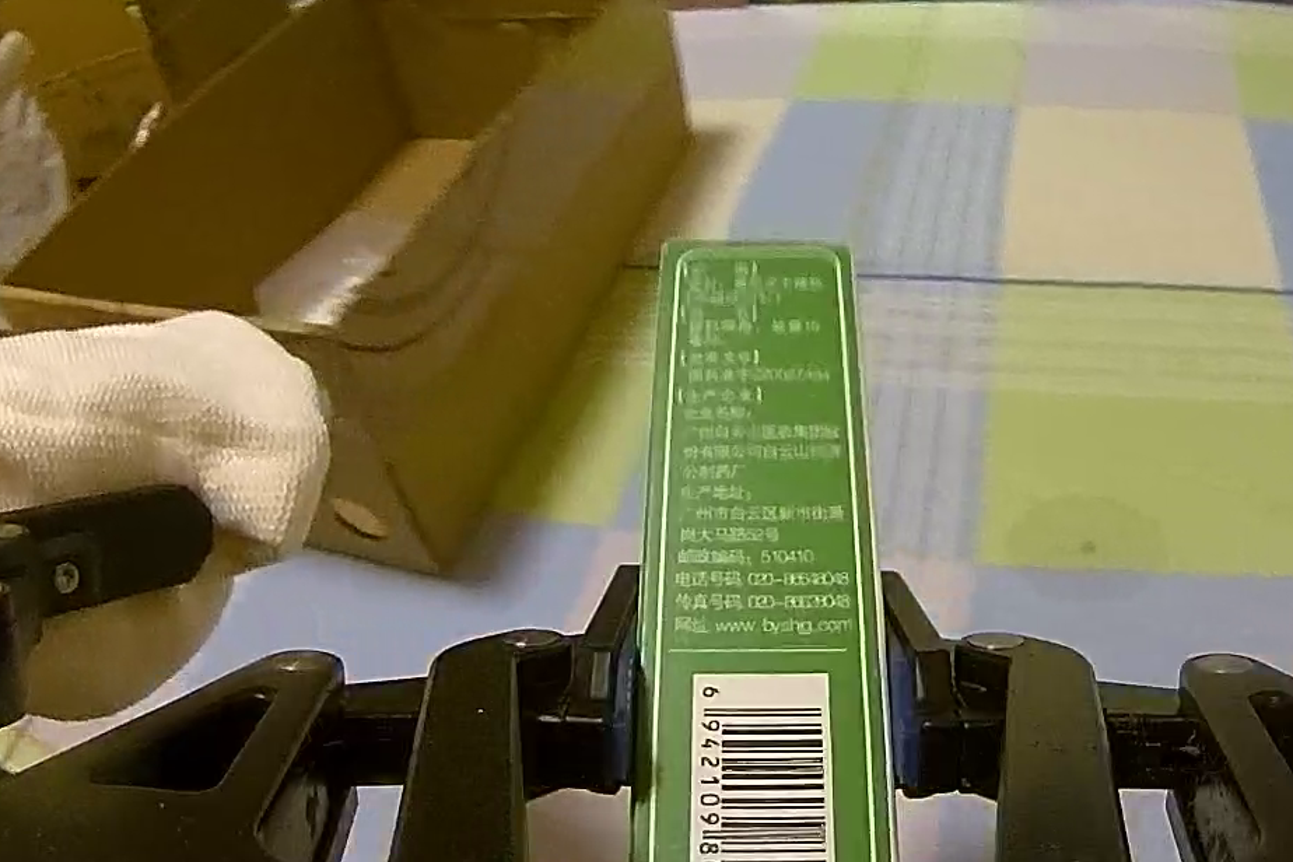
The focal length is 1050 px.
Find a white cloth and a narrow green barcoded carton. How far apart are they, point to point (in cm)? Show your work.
White cloth: at (196, 402), depth ≈ 18.5 cm
Narrow green barcoded carton: at (763, 761), depth ≈ 10.2 cm
Difference in the image plane ≈ 11.5 cm
Depth difference = 18.5 − 10.2 = 8.3 cm
Total distance = √(difference in the image plane² + depth difference²) = √(11.5² + 8.3²) = 14.2 cm
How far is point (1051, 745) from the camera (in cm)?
7.6
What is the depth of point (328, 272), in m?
0.571
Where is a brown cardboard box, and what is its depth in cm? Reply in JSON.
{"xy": [483, 294], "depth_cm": 41.2}
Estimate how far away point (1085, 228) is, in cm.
53.4
